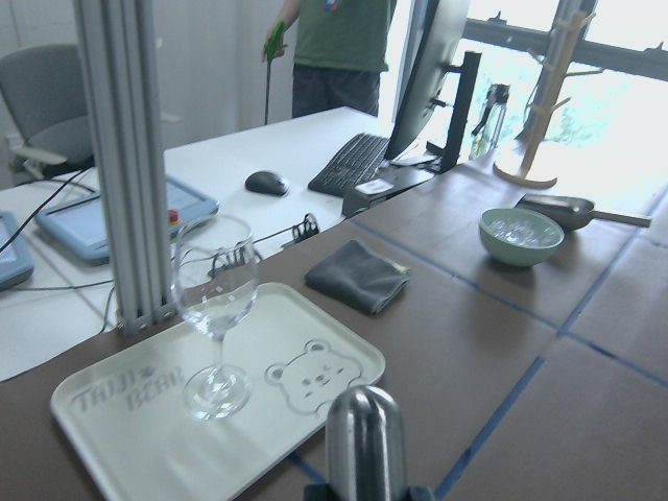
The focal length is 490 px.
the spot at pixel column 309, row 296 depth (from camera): 0.64 meters
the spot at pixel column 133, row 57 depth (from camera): 0.45 meters
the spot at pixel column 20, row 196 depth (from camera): 0.88 meters
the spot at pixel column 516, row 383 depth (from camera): 0.54 meters
